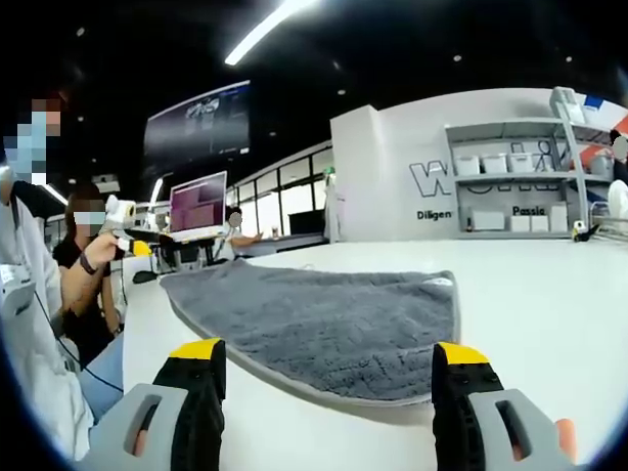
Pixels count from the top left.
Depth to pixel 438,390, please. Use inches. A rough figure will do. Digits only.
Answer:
3
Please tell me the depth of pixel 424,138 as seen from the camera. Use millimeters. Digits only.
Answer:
2410
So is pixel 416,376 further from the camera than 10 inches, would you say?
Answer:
Nope
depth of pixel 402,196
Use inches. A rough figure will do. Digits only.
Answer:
107
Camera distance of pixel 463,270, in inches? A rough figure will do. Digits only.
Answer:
15
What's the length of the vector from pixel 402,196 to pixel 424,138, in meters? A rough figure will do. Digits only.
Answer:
0.87
